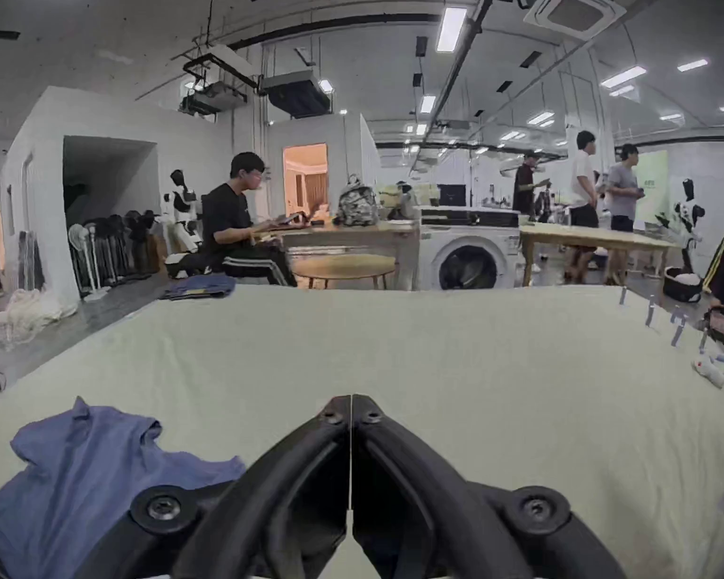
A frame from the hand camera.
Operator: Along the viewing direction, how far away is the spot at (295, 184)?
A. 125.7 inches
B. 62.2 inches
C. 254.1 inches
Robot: C. 254.1 inches
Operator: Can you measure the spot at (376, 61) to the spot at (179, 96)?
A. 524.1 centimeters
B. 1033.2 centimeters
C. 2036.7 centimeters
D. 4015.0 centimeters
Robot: A. 524.1 centimeters
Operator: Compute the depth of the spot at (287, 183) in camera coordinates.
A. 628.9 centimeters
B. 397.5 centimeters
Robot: A. 628.9 centimeters
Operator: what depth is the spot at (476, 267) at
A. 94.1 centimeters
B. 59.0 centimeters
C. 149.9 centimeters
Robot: C. 149.9 centimeters
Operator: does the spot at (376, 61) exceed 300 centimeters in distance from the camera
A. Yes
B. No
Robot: A. Yes
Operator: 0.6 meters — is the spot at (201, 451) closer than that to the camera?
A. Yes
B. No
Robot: A. Yes
